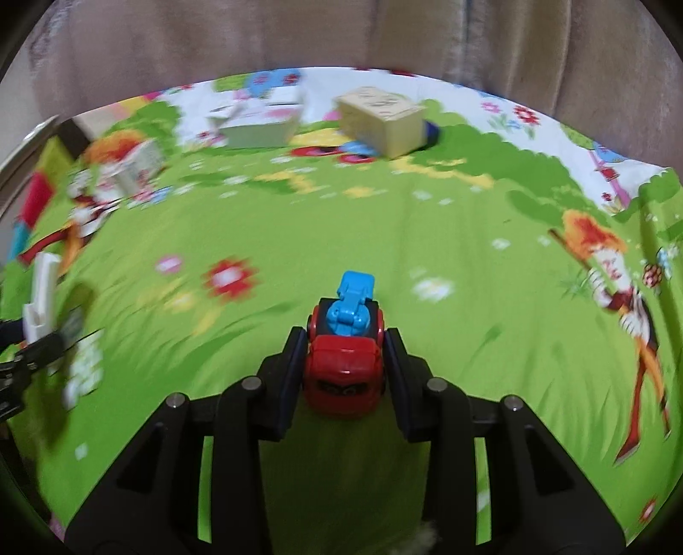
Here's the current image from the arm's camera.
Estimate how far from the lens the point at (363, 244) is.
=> approx. 17.3 centimeters
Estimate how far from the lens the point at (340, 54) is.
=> approx. 29.9 centimeters
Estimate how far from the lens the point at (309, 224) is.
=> approx. 18.7 centimeters
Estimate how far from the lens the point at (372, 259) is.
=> approx. 16.4 centimeters
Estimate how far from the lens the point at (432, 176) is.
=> approx. 22.9 centimeters
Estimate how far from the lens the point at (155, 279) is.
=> approx. 15.6 centimeters
